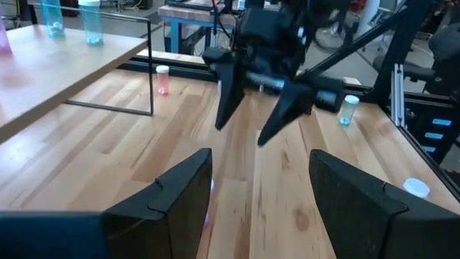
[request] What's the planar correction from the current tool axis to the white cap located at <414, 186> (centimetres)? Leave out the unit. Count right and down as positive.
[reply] [20.4, 13.7]
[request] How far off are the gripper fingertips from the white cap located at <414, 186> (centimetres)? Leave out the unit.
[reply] 30.3
